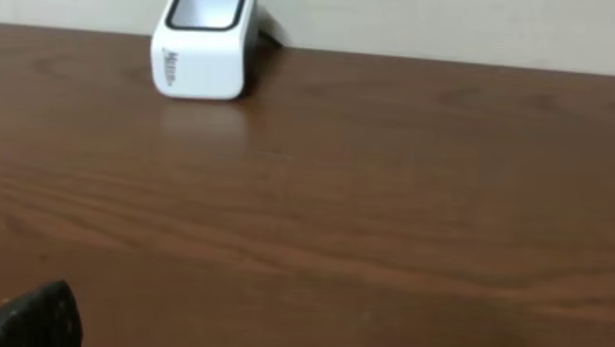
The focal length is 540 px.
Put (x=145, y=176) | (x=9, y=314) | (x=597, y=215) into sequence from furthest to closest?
(x=145, y=176)
(x=597, y=215)
(x=9, y=314)

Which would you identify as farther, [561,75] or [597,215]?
[561,75]

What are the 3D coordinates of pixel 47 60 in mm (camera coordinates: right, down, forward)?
(-279, -122, 586)

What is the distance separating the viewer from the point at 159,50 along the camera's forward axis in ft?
1.575

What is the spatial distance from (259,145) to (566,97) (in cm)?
29.6

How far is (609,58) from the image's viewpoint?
531 mm

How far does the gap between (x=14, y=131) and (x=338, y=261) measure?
312 mm

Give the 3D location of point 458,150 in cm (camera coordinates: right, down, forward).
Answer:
(12.3, -1.9, 43.0)

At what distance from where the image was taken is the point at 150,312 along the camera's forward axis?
0.309 m

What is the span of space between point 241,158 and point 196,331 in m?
0.162

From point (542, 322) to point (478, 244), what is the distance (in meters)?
0.064

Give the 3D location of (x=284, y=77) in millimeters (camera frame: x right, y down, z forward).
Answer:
(-23, -98, 542)

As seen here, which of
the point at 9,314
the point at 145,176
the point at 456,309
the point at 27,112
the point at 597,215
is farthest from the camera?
the point at 27,112

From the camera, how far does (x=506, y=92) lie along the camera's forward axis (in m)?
0.508

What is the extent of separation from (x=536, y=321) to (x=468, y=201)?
0.343 ft

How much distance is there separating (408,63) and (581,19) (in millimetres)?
179

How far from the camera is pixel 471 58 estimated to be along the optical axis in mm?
566

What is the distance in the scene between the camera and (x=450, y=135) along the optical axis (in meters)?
0.446

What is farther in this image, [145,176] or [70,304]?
[145,176]

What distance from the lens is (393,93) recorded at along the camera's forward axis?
510 millimetres

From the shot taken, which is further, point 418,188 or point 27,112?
point 27,112

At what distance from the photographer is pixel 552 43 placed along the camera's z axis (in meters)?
0.536

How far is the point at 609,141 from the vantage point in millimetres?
432
